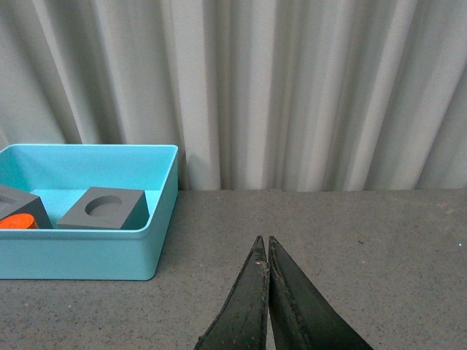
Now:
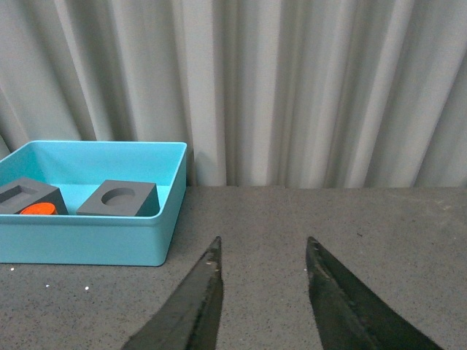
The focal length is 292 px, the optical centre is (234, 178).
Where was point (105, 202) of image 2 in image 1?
[89, 212]
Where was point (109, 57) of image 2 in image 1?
[94, 55]
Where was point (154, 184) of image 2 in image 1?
[142, 192]
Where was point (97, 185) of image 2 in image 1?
[82, 192]
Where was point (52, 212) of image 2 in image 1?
[30, 224]
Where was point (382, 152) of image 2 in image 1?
[383, 153]
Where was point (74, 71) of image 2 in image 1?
[56, 70]
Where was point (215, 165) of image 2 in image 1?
[208, 169]
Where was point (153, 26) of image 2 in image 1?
[140, 21]
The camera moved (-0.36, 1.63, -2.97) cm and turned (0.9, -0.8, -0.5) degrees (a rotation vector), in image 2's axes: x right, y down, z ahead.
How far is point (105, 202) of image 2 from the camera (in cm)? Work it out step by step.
Match in image 1: (89, 212)
Lens distortion: small
With the camera's turn undone = (89, 212) rotated by (-0.9, 0.8, 0.5) degrees = (93, 215)
Shift in y = 215 - 202 = 13 px
Pixels from centre = 215 - 178 = 37 px
Depth = (focal length * move down - pixels from centre * move ahead) / shift = (292 * 1.63 - 37 * (-2.97)) / 13 = (475.96 - (-109.89)) / 13 = 585.85 / 13 = 45.1 cm
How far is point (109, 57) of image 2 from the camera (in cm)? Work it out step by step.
Match in image 1: (94, 55)
Lens distortion: small
With the camera's turn undone = (94, 55) rotated by (-0.9, 0.8, 0.5) degrees = (101, 60)
Shift in x = 101 - 109 = -8 px, too small to triangulate
Estimated depth ≈ 54.3 cm
